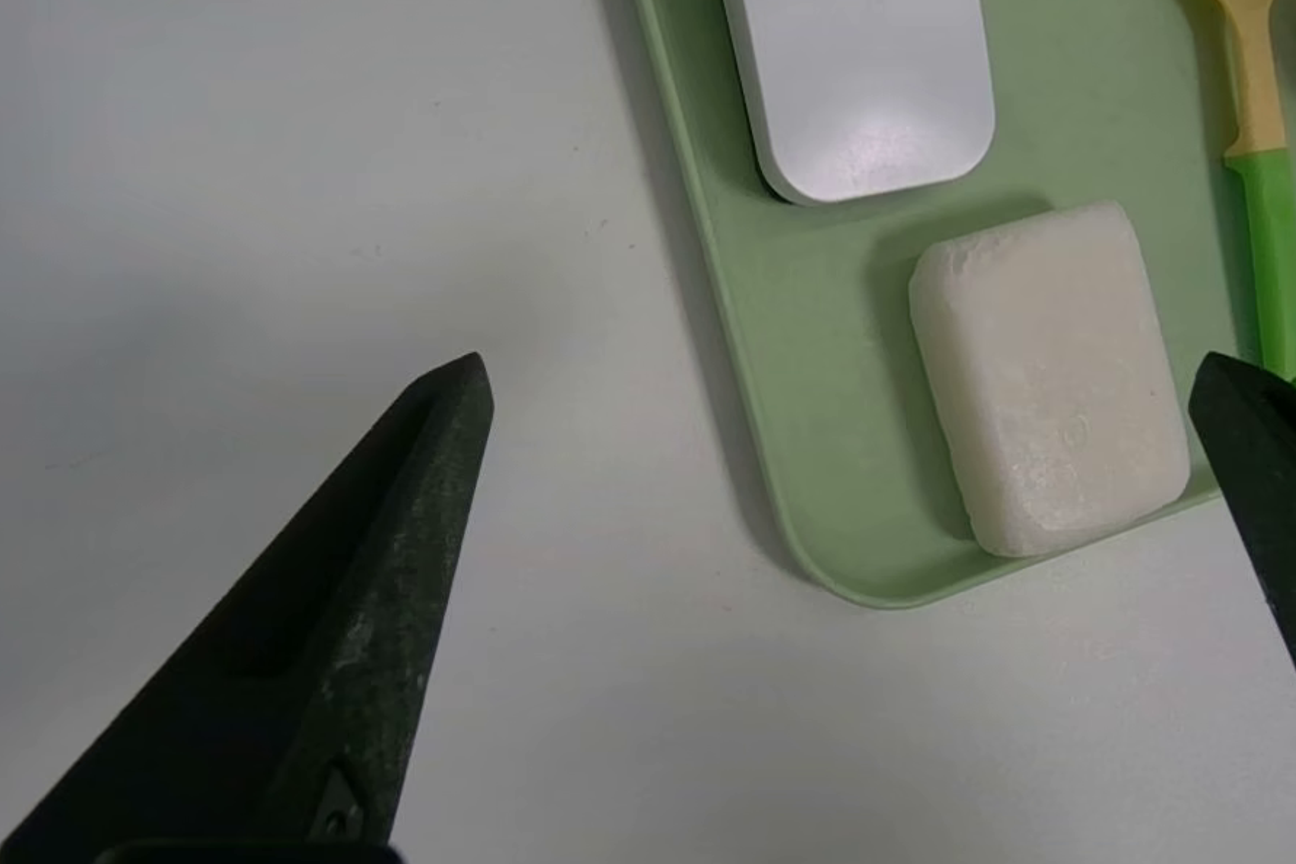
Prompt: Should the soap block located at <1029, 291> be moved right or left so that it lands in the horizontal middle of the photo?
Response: Left

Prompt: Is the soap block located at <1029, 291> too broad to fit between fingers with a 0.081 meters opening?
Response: No

